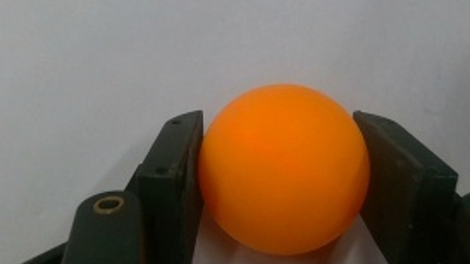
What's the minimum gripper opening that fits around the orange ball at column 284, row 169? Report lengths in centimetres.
about 3.3cm
